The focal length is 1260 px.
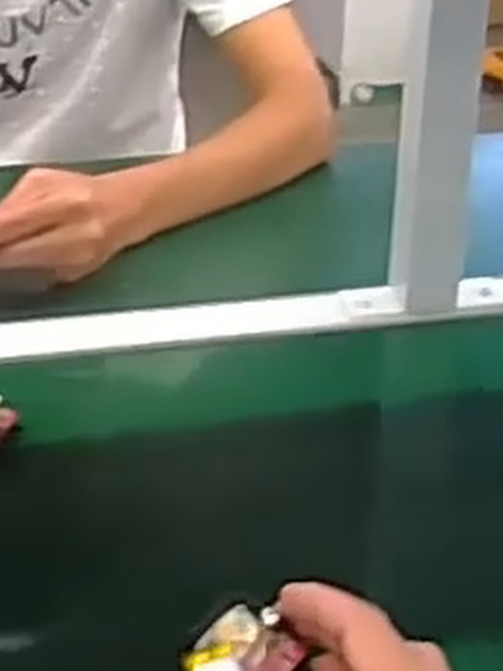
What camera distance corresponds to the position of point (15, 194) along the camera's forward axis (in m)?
0.869

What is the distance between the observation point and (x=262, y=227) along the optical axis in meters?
1.027

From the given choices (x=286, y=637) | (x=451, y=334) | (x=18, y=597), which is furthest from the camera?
(x=18, y=597)

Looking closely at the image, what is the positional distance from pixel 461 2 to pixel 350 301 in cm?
22.2

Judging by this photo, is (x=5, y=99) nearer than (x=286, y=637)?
No

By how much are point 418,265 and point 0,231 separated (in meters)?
0.281

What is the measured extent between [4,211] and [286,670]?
1.459ft

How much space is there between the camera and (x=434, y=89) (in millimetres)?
796

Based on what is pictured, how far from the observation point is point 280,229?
102.1 centimetres

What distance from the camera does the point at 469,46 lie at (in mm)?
787

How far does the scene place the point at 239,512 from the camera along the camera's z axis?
1.066 meters

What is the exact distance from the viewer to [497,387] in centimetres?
91.1

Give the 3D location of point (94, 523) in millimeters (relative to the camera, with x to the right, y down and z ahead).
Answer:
(-135, 160, 1128)

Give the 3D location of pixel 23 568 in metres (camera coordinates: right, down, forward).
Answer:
(-0.200, 0.202, 1.159)

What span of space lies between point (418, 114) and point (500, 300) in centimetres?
16.4

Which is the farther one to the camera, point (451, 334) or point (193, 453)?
point (193, 453)

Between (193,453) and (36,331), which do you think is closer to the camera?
(36,331)

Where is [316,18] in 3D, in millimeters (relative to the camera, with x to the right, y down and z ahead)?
(90, -440, 1726)

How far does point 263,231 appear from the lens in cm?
102.4

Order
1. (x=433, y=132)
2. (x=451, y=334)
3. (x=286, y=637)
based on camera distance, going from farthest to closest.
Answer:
1. (x=451, y=334)
2. (x=433, y=132)
3. (x=286, y=637)

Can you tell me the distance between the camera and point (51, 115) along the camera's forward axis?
45.06 inches

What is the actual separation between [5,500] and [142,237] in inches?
12.81

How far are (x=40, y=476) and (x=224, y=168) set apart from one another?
332 mm
